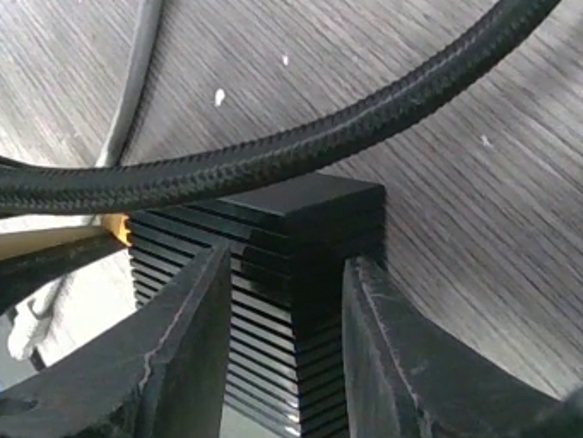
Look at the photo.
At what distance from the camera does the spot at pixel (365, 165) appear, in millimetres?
approx. 159 mm
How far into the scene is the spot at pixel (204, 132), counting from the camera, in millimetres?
approx. 204 mm
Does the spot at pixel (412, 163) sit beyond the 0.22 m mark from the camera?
no
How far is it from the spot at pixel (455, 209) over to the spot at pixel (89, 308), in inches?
approx. 7.3 in
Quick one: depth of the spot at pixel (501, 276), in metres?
approx. 0.138 m
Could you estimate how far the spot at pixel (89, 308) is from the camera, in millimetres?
approx. 288 mm
